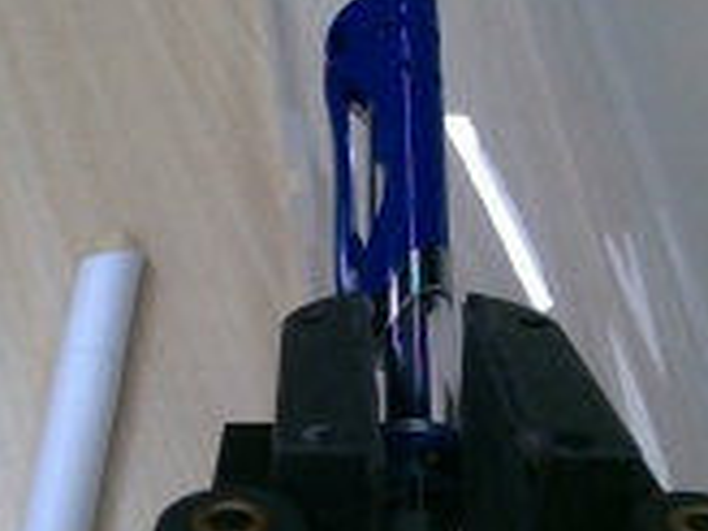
far object the surface at (23,79) vs the blue pen at pixel (390,153): The surface at (23,79)
the surface at (636,41) depth from viewpoint: 21 cm
straight-line distance the blue pen at pixel (390,153) to the surface at (489,325): 2 cm
depth at the surface at (684,15): 19 cm
3D distance between the surface at (53,252) and the surface at (636,41): 13 cm
